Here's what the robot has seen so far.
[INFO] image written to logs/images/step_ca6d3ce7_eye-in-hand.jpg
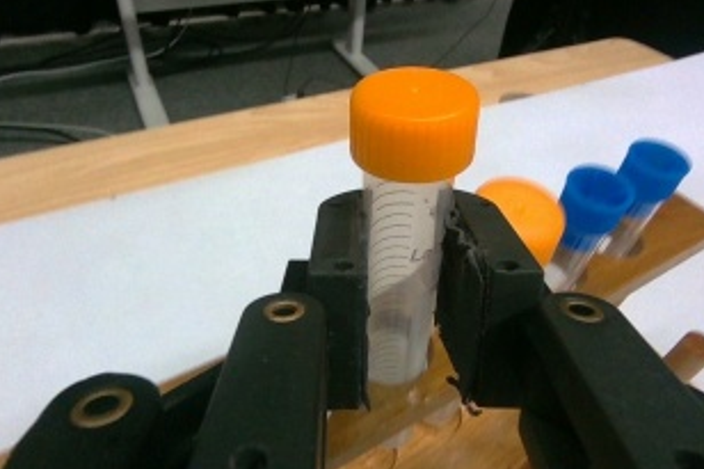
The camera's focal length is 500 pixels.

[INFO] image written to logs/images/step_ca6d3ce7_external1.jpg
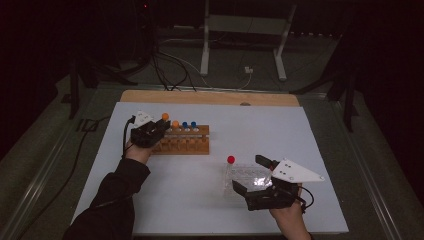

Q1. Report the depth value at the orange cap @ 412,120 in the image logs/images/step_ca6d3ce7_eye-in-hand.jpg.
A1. 6.6 cm

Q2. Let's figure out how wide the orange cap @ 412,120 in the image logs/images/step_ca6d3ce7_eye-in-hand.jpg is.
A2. 1.8 cm

